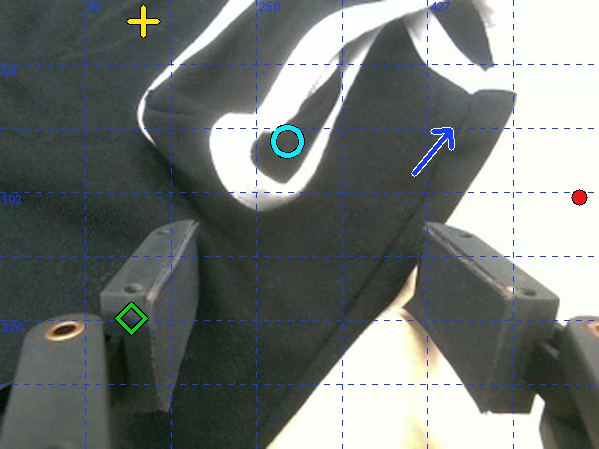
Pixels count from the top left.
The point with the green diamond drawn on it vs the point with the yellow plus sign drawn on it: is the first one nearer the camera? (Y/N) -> Y.
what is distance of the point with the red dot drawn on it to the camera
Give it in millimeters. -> 135
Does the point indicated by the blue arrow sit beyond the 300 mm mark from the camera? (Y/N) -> N.
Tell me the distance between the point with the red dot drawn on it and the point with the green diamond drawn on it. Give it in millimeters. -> 138
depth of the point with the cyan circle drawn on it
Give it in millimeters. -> 131
